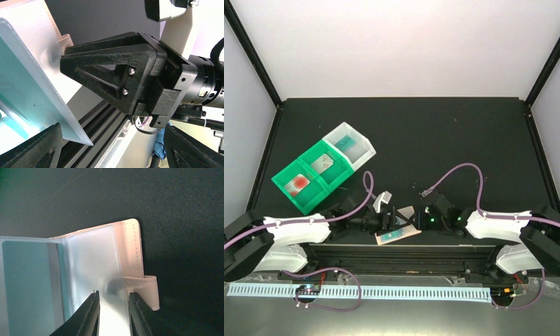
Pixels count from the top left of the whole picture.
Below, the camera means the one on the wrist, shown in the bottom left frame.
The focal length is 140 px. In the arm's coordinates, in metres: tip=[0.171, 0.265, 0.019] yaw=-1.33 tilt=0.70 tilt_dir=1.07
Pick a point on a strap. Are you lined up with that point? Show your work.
Strap: at (147, 290)
Where the gripper would land if it went straight down: (117, 298)
Gap right in the image ≈ 0.022 m
Gap up in the image ≈ 0.010 m
Image right, in the arm's axes = (cos(yaw), sin(yaw)) = (cos(-1.33), sin(-1.33)) = (0.238, -0.971)
Image up, in the arm's axes = (-sin(yaw), cos(yaw)) = (0.971, 0.238)
Move = gap right × image right + gap up × image up = 0.022 × (0.238, -0.971) + 0.010 × (0.971, 0.238) = (0.015, -0.019) m
New position = tip + move = (0.171, 0.265) + (0.015, -0.019) = (0.186, 0.246) m
Distance to move = √(0.015² + (-0.019)²) = 0.024 m
Lined up (within 0.02 m)? 0.024 ≥ 0.02, so no
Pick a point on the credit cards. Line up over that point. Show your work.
Credit cards: at (28, 283)
Where the gripper would land if it went straight down: (117, 298)
Gap right in the image ≈ -0.053 m
Gap up in the image ≈ 0.012 m
Image right, in the arm's axes = (cos(yaw), sin(yaw)) = (cos(-1.33), sin(-1.33)) = (0.238, -0.971)
Image up, in the arm's axes = (-sin(yaw), cos(yaw)) = (0.971, 0.238)
Move = gap right × image right + gap up × image up = -0.053 × (0.238, -0.971) + 0.012 × (0.971, 0.238) = (-0.001, 0.054) m
New position = tip + move = (0.171, 0.265) + (-0.001, 0.054) = (0.170, 0.319) m
Distance to move = √((-0.001)² + 0.054²) = 0.054 m
Already lined up (within 0.02 m)? 0.054 ≥ 0.02, so no
